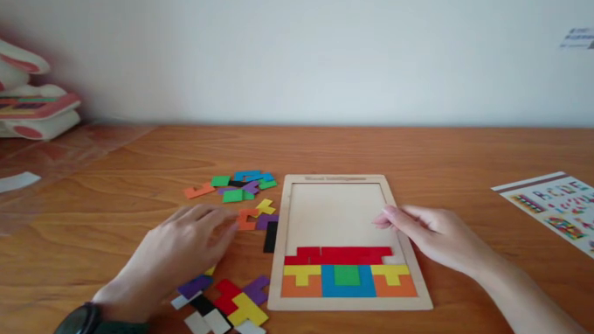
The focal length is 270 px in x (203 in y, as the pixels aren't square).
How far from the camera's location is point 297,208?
0.42 meters

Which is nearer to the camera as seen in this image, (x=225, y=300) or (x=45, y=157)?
(x=225, y=300)

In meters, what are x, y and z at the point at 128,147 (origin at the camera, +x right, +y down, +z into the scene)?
(-0.369, -0.058, 0.623)

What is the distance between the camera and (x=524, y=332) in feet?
0.78

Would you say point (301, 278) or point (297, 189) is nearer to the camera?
point (301, 278)

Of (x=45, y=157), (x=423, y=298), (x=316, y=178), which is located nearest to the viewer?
(x=423, y=298)

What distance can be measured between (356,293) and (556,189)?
434mm

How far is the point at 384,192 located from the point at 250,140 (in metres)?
0.33

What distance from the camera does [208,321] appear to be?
0.964ft

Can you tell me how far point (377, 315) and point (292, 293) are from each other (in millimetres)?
95

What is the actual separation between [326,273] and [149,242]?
0.21 metres

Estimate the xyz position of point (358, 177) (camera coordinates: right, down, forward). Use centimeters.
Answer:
(11.1, 2.4, 48.2)

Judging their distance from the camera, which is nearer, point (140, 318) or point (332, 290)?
point (140, 318)

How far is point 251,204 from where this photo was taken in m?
0.44

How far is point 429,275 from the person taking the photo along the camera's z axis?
1.054ft

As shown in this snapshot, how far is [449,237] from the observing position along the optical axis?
28.3 cm

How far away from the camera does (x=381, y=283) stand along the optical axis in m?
0.32

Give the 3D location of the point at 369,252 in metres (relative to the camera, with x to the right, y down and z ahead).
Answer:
(0.094, 0.146, 0.350)

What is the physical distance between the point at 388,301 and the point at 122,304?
0.865 feet

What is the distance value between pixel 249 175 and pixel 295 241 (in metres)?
0.20

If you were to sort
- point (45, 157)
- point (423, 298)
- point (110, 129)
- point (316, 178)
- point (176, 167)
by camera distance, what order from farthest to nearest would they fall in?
point (110, 129), point (45, 157), point (176, 167), point (316, 178), point (423, 298)

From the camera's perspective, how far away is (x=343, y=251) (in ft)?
1.16

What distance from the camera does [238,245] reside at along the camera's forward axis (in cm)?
37.7
